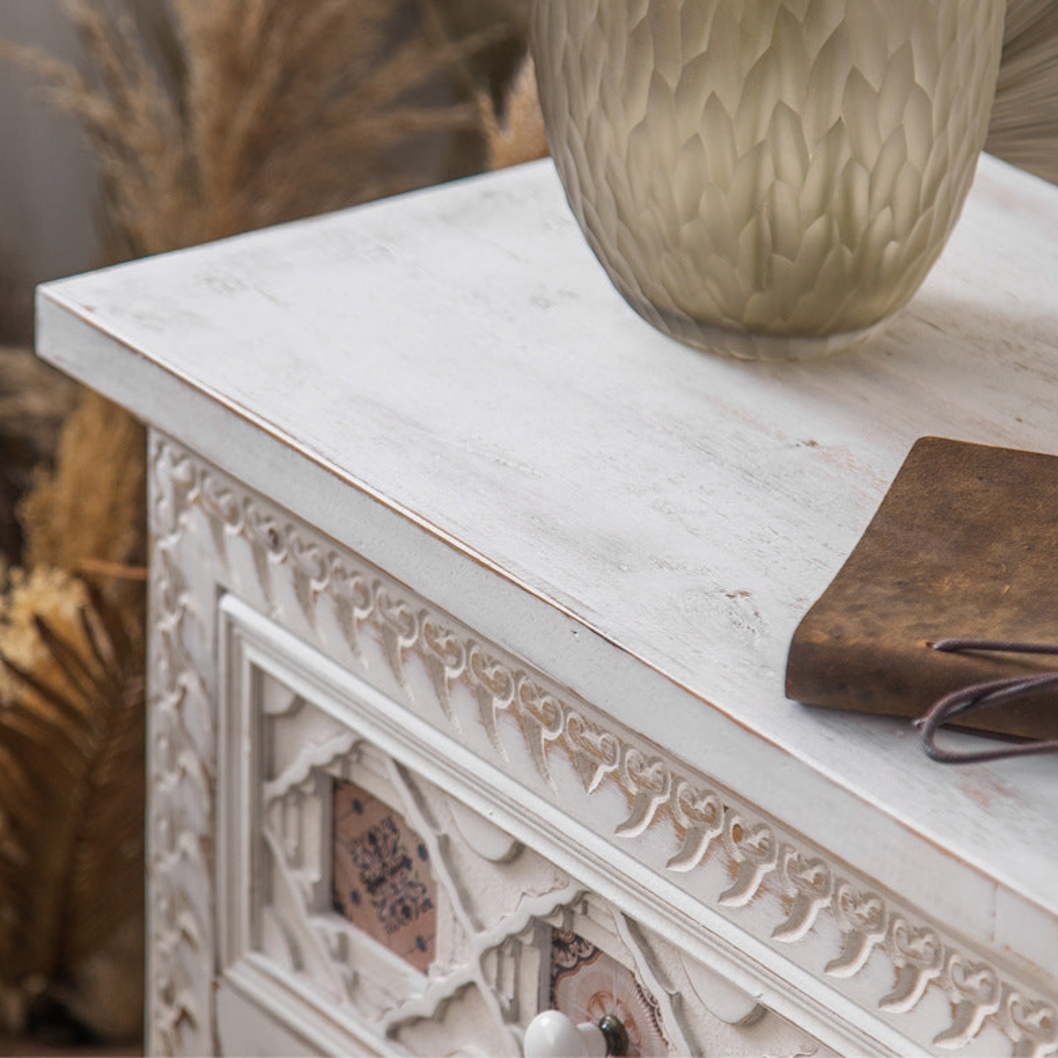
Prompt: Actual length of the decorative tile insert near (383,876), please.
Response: 6.5 centimetres

